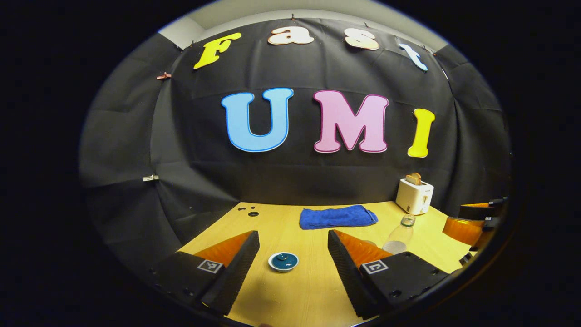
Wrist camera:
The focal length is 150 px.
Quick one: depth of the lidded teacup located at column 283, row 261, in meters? 0.312
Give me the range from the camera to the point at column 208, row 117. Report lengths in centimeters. 60.6
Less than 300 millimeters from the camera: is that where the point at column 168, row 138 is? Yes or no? no
